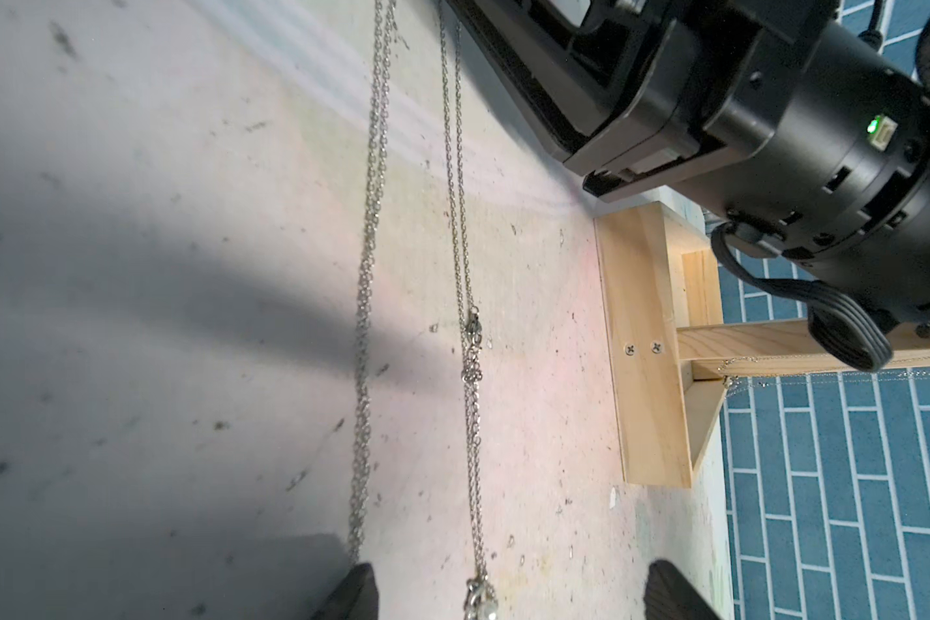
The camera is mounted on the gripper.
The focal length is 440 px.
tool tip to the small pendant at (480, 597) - 5.1 centimetres
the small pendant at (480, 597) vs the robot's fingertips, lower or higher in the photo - lower
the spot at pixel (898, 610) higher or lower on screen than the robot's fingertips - lower
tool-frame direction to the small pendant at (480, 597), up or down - down
